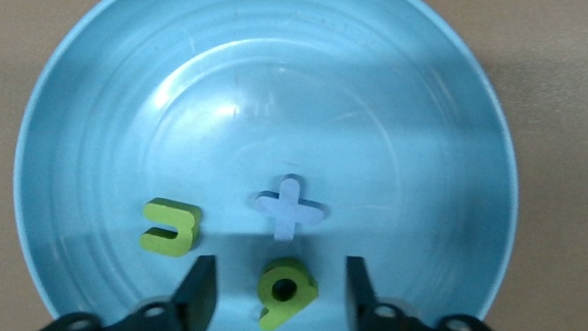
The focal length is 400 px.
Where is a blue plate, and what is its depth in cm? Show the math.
Position in the image: (272, 26)
Opposite edges: (14, 163), (516, 163)
Span in pixels = 516 - 14 = 502 px
True span ≈ 19.4 cm
Distance = focal length * true span / span in pixels = 400 * 19.4 / 502 = 15.5 cm
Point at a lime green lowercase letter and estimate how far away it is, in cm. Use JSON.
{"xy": [286, 293], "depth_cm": 18.0}
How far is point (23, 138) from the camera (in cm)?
15.2
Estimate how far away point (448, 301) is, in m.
0.17
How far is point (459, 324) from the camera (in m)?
0.10
